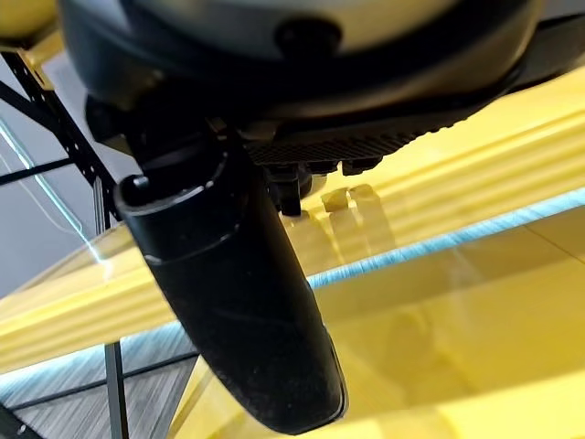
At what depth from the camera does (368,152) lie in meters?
0.074

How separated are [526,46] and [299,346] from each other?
0.081m

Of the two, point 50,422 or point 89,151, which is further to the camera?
point 50,422

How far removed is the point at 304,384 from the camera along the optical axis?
80mm

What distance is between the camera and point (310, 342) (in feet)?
0.250

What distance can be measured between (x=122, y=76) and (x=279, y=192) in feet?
0.349

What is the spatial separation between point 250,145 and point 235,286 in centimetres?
3.3

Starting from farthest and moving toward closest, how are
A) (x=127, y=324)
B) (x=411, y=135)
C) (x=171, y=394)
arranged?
(x=171, y=394) → (x=127, y=324) → (x=411, y=135)

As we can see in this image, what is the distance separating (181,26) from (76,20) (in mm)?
16

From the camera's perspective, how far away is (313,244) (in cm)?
18.4

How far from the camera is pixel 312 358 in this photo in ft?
0.254

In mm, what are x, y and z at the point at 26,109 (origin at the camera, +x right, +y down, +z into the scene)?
(-536, -240, 552)

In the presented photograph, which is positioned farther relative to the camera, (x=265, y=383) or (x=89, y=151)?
(x=89, y=151)

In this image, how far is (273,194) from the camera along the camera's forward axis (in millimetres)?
153

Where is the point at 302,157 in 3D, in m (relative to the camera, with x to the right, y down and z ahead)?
(0.003, -0.019, 0.074)

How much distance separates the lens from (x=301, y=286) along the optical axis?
0.073m

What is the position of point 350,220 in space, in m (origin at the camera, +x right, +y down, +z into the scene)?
(0.037, -0.005, 0.175)

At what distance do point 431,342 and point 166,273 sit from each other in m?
0.543

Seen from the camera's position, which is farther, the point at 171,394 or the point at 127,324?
the point at 171,394

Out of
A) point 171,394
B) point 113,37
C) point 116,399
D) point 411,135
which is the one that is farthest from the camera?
point 171,394

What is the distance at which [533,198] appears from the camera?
0.522ft

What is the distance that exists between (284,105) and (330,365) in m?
0.073

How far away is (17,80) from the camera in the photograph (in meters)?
0.562
